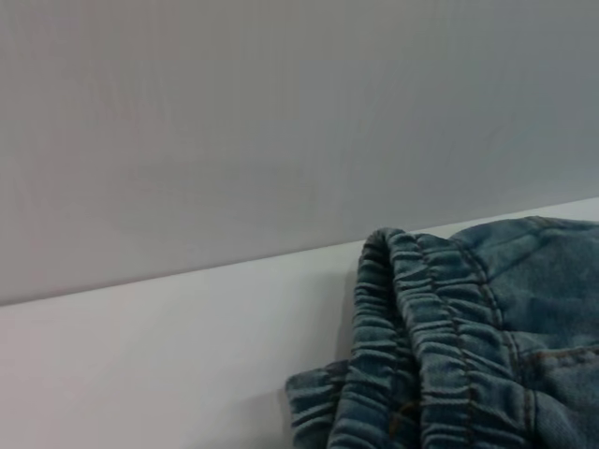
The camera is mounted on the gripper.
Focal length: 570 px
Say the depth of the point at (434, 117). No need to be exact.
The point at (434, 117) lies at roughly 28 cm from the camera.

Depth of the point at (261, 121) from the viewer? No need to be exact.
In camera coordinates, the point at (261, 121) has a depth of 25 cm.

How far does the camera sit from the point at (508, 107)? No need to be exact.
The camera depth at the point at (508, 107) is 29 cm.

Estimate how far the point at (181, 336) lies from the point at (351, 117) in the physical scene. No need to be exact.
The direct distance between the point at (351, 117) and the point at (181, 336) works out to 13 cm.

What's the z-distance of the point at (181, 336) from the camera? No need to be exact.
The camera is separated from the point at (181, 336) by 26 cm.

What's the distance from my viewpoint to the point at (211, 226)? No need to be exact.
From where the picture was taken, the point at (211, 226) is about 28 cm away.

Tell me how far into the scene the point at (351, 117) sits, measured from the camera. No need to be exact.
From where the picture was taken, the point at (351, 117) is about 26 cm away.

